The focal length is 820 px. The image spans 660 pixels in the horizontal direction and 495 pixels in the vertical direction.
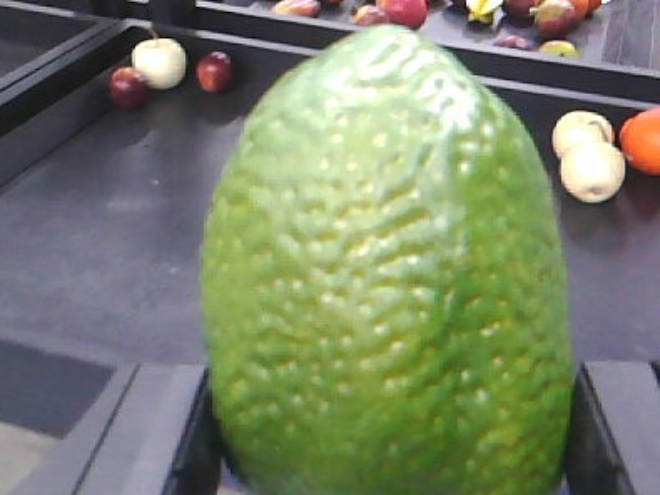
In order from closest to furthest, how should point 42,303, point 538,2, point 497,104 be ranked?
1. point 497,104
2. point 42,303
3. point 538,2

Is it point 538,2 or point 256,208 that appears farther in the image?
point 538,2

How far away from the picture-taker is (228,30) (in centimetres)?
146.8

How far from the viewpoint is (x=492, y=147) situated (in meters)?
0.114

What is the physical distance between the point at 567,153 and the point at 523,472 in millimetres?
1030

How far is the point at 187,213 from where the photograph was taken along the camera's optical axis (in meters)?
1.065

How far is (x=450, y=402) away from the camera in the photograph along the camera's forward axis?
0.105 meters

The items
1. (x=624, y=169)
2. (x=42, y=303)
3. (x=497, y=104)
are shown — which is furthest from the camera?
(x=624, y=169)

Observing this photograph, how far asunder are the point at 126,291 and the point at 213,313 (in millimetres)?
846

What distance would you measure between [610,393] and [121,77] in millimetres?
1242

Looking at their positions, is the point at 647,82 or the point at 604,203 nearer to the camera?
the point at 604,203

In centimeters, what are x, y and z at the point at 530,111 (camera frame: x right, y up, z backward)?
(30.5, 20.8, -122.6)

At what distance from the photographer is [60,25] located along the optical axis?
56.83 inches

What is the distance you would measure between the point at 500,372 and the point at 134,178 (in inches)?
42.05

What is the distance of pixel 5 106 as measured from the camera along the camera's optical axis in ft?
3.808

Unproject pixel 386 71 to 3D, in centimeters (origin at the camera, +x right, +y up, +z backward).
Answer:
(0.8, 2.6, -12.1)

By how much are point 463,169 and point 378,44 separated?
3.1 cm

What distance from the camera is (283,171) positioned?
11.4cm

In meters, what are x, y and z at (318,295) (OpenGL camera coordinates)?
(-0.002, -0.006, -0.107)

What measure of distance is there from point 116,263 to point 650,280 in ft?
2.050

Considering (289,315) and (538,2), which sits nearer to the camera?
(289,315)

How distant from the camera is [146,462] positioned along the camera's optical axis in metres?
0.096

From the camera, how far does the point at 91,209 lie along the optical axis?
1071mm
